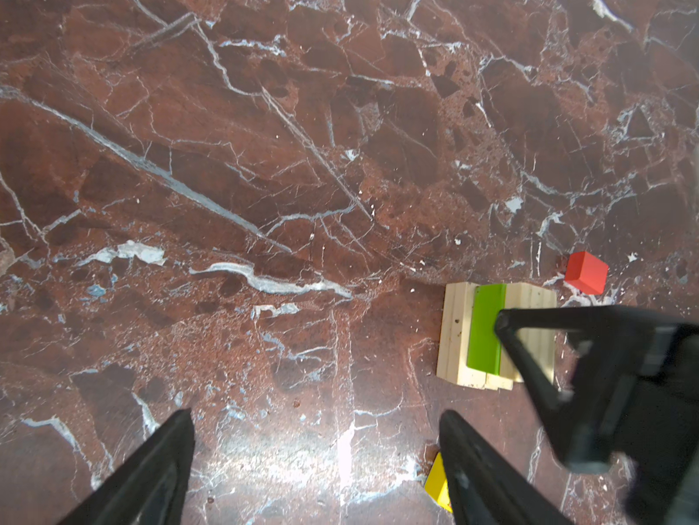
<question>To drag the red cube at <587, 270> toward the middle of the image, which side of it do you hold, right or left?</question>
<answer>left</answer>
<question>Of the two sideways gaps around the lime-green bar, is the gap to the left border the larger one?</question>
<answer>yes</answer>
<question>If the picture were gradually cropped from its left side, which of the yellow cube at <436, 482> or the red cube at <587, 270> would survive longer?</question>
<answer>the red cube</answer>
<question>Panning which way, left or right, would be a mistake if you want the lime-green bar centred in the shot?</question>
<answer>left</answer>
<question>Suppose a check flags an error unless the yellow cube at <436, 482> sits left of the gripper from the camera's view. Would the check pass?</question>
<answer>no</answer>
